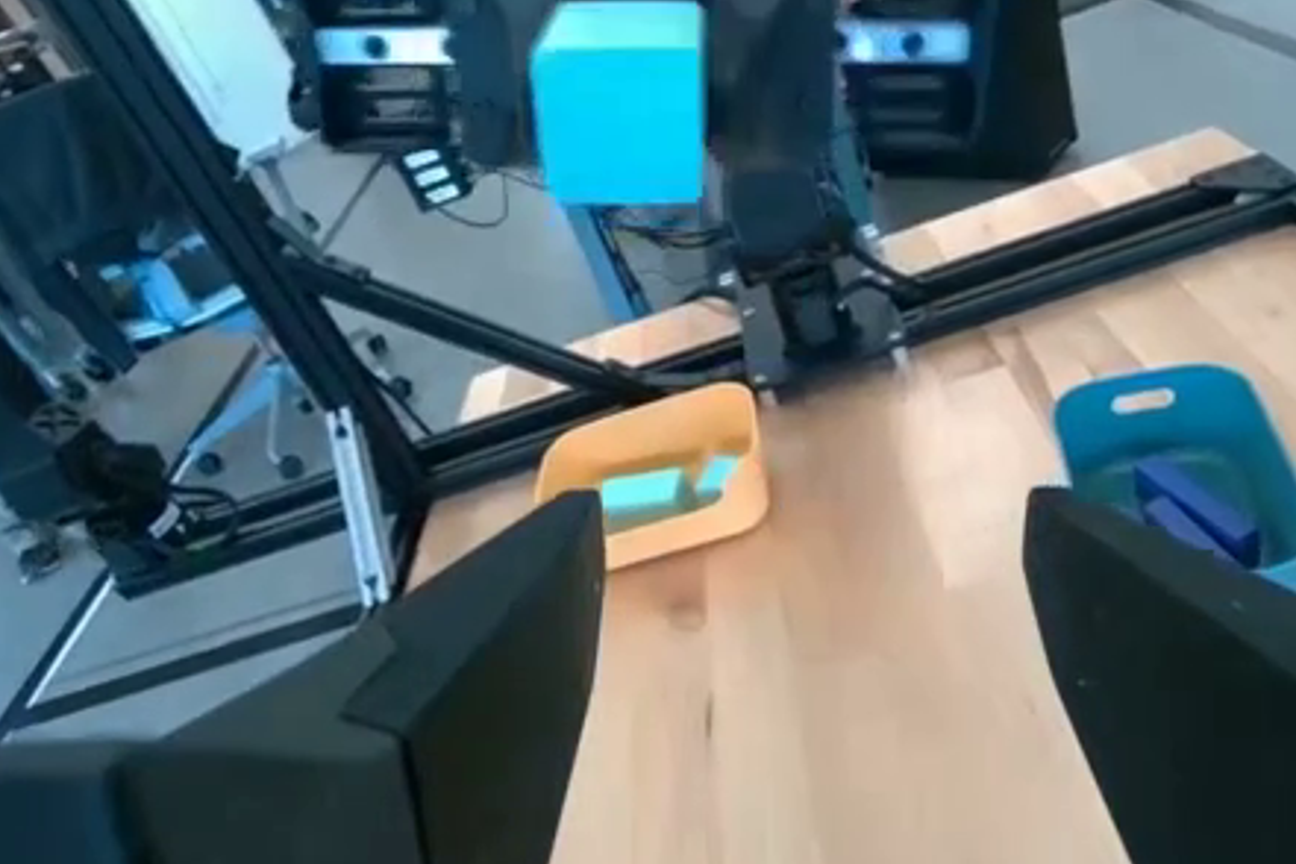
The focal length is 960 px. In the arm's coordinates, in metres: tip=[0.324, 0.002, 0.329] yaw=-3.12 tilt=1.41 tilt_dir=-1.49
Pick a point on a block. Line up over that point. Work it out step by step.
Block: pixel (615, 69)
Where the gripper would land: below the image
Gap right in the image: about -0.024 m
Gap up in the image: about 0.100 m
Image right, in the arm's axes = (cos(yaw), sin(yaw)) = (cos(-3.12), sin(-3.12)) = (-1.000, -0.022)
Image up, in the arm's axes = (-sin(yaw), cos(yaw)) = (0.022, -1.000)
Move = gap right * image right + gap up * image up = -0.024 * (-1.000, -0.022) + 0.100 * (0.022, -1.000) = (0.026, -0.099) m
New position = tip + move = (0.324, 0.002) + (0.026, -0.099) = (0.350, -0.097) m
Distance to move = sqrt(0.026^2 + (-0.099)^2) = 0.102 m
Already lined up (within 0.02 m)? 0.102 >= 0.02, so no
